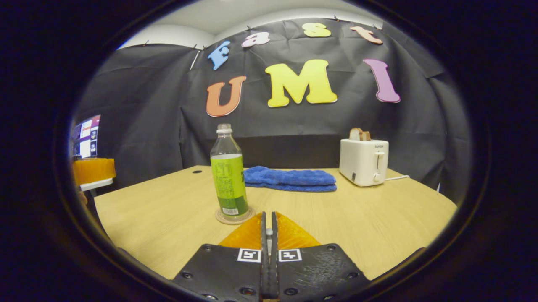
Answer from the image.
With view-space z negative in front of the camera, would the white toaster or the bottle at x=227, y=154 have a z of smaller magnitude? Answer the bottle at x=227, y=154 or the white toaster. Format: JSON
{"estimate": "the bottle"}
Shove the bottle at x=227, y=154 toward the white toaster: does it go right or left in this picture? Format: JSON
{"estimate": "right"}
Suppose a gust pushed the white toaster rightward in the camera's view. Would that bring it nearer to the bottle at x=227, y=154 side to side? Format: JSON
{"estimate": "no"}
